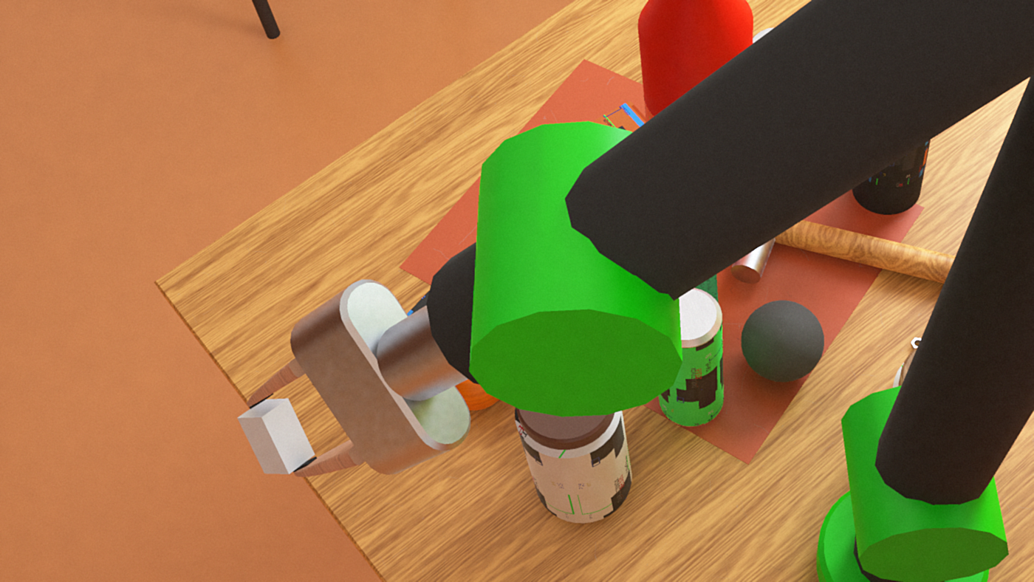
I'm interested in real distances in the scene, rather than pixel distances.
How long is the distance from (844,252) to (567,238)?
624 millimetres

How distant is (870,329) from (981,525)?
31.9 centimetres

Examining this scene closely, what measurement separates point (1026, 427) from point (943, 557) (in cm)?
24.4

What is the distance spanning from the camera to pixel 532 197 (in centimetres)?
55.2

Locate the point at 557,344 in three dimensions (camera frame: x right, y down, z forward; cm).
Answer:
(1.7, 2.2, 53.8)

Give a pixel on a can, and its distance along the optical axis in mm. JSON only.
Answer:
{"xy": [699, 364], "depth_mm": 965}

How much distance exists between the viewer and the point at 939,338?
0.676 m

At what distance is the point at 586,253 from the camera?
530 millimetres

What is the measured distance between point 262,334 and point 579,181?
0.674m

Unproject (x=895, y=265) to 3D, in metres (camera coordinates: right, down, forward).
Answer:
(0.322, -0.022, 1.088)

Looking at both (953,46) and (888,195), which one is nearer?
(953,46)

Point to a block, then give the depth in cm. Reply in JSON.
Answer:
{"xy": [276, 436], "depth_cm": 79.0}

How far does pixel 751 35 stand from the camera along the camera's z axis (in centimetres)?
97.3

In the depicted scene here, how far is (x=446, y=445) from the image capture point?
684 millimetres

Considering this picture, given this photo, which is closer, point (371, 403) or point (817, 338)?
point (371, 403)

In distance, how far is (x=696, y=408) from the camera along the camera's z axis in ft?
3.349

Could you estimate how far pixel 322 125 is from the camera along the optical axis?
2.404 m

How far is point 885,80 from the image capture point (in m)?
0.459

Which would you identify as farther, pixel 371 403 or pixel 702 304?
pixel 702 304
